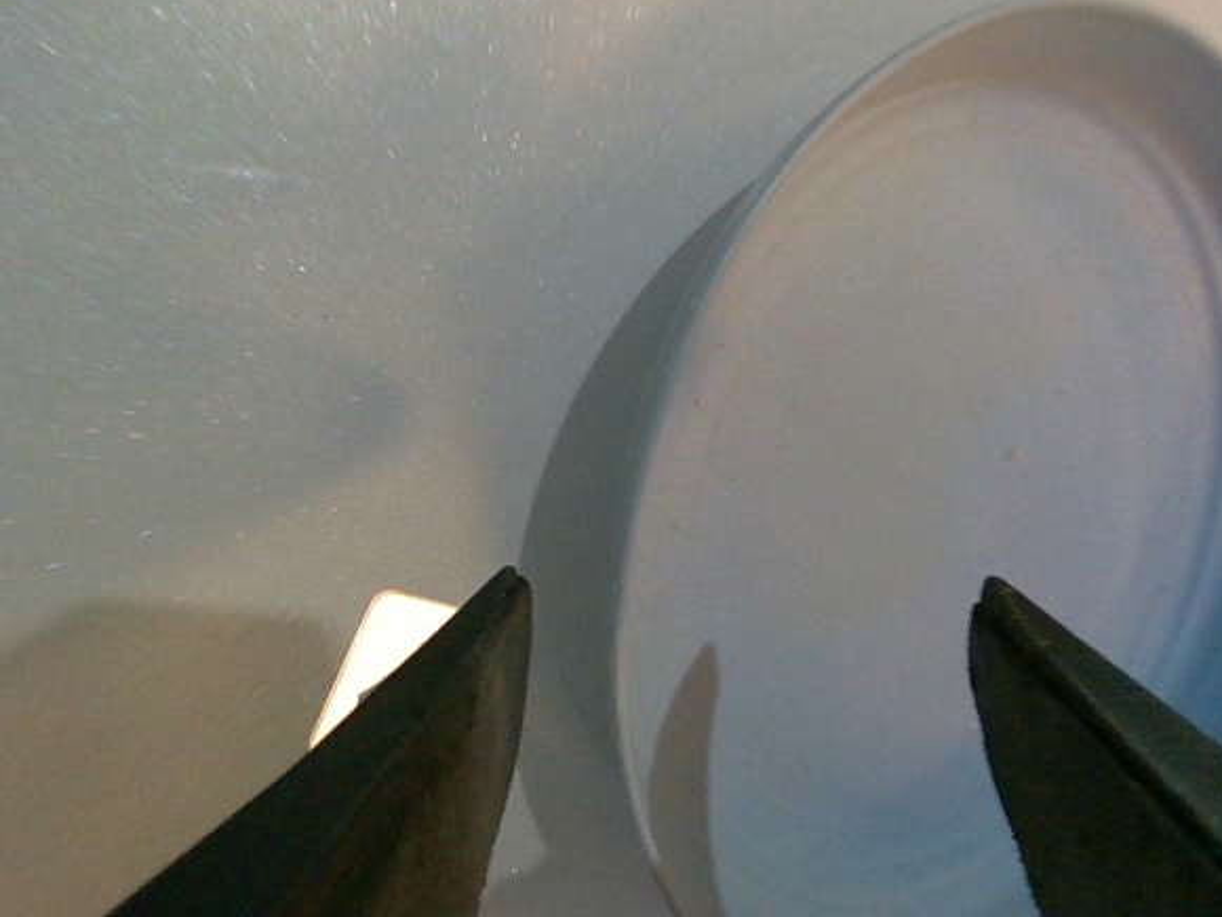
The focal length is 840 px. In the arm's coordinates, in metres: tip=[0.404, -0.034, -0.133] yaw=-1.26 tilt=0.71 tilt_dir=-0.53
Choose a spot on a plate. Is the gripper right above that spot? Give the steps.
Plate: at (1003, 332)
Going straight down, the gripper lands at: (575, 530)
Gap right in the image ≈ 0.091 m
Gap up in the image ≈ 0.036 m
Image right, in the arm's axes = (cos(yaw), sin(yaw)) = (cos(-1.26), sin(-1.26)) = (0.306, -0.952)
Image up, in the arm's axes = (-sin(yaw), cos(yaw)) = (0.952, 0.306)
Move = gap right × image right + gap up × image up = 0.091 × (0.306, -0.952) + 0.036 × (0.952, 0.306) = (0.062, -0.076) m
Target = tip + move = (0.404, -0.034) + (0.062, -0.076) = (0.466, -0.110) m
Distance to move = √(0.062² + (-0.076)²) = 0.098 m
Lined up (within 0.02 m)? 0.098 ≥ 0.02, so no
